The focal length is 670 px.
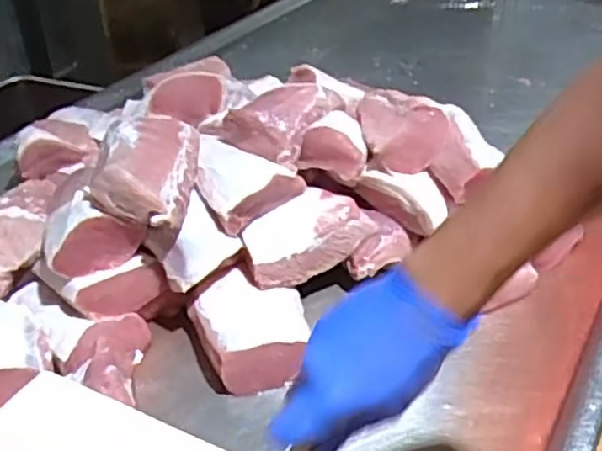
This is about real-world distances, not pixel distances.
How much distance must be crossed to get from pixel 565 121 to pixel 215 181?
543mm

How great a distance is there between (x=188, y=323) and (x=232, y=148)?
0.246 m

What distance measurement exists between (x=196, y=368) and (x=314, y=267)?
0.650ft

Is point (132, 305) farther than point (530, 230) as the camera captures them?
Yes

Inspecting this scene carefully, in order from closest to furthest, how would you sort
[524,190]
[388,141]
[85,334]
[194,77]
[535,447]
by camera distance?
[524,190] < [535,447] < [85,334] < [388,141] < [194,77]

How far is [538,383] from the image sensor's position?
77.6 cm

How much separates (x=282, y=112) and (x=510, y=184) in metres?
0.552

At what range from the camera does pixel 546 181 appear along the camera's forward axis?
39.7cm

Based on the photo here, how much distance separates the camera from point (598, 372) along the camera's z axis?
0.743m

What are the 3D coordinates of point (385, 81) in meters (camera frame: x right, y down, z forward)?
(0.203, -0.348, 1.602)

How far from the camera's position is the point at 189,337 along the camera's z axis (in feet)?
2.814

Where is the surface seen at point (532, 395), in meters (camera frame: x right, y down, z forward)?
(0.266, 0.196, 0.761)

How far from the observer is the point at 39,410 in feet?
1.846

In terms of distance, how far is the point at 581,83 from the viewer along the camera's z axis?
0.407 metres

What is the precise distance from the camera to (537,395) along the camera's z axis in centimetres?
76.0

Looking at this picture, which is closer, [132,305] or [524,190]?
[524,190]

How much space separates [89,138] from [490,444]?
2.760 feet

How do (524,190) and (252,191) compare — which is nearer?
(524,190)

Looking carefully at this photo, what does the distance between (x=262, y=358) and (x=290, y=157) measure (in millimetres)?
284

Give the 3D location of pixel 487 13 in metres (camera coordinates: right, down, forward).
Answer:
(0.721, -0.817, 2.559)

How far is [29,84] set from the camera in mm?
2164

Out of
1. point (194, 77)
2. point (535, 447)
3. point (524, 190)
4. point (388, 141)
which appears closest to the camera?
point (524, 190)

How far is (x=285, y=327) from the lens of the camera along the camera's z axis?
819 millimetres
